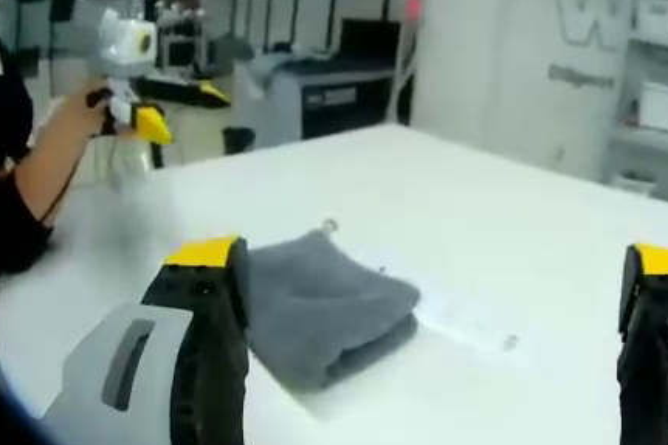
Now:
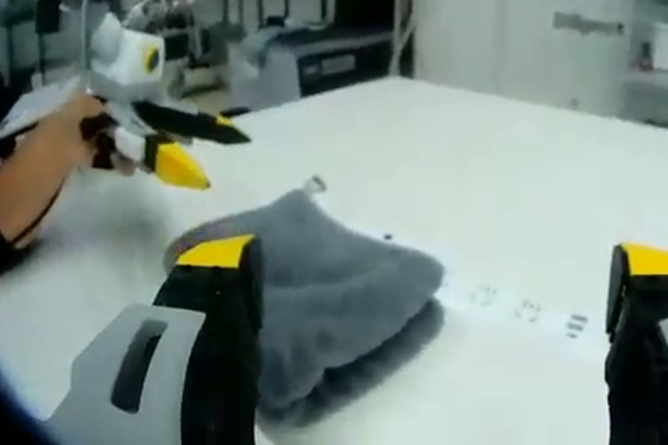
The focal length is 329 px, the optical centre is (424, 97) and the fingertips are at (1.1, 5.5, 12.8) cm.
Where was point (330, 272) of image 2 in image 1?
[330, 288]
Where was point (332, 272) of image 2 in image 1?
[331, 288]
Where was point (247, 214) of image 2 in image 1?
[273, 246]
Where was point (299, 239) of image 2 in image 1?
[312, 265]
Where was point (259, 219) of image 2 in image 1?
[283, 250]
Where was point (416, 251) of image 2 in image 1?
[403, 281]
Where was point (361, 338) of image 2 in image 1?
[347, 340]
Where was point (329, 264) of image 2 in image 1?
[329, 283]
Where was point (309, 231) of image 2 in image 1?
[320, 260]
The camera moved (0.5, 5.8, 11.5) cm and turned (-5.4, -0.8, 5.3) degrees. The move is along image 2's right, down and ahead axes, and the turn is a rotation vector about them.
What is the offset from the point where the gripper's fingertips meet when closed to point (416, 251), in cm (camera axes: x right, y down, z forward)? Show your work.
Match in image 1: (403, 281)
Lens distortion: too large to triangulate
Depth by eye ≈ 23.7 cm
Right of the camera ≈ -0.6 cm
Down from the camera ≈ 12.0 cm
Offset = (right, down, depth) − fingertips = (-0.6, 12.0, 23.7) − (1.1, 5.5, 12.8) = (-1.7, 6.5, 10.9) cm
If I closed now, would that point be between the fingertips? no
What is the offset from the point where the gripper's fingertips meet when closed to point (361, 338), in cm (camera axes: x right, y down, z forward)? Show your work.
Match in image 1: (347, 340)
Lens distortion: too large to triangulate
Depth by eye ≈ 16.2 cm
Right of the camera ≈ -3.9 cm
Down from the camera ≈ 15.0 cm
Offset = (right, down, depth) − fingertips = (-3.9, 15.0, 16.2) − (1.1, 5.5, 12.8) = (-5.0, 9.5, 3.4) cm
If I closed now, would that point be between the fingertips? no
